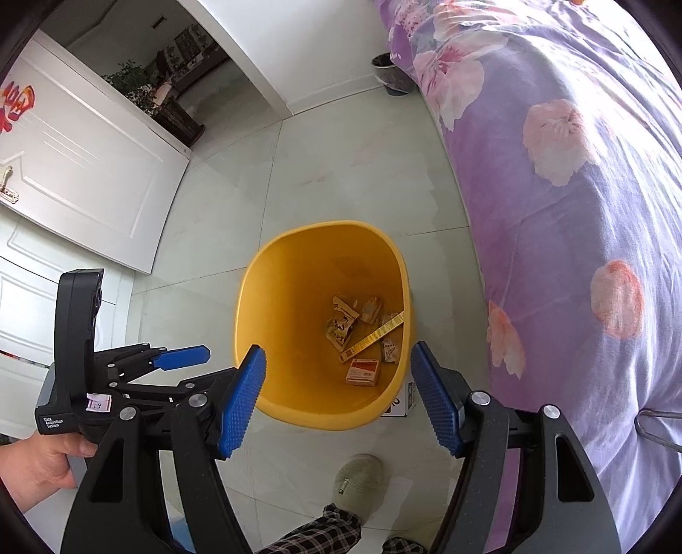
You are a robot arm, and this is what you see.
**The spot at (364, 388) is further than the spot at (488, 185) by how much?**
23.0 centimetres

**So how far away from us is the spot at (453, 479) in this picture?**
43.5 centimetres

**Estimate the true distance between the spot at (364, 388) and the spot at (488, 185).**
36.0 centimetres

**Seen from the camera, which is farther off, the spot at (259, 144) or the spot at (411, 332)?**
the spot at (259, 144)

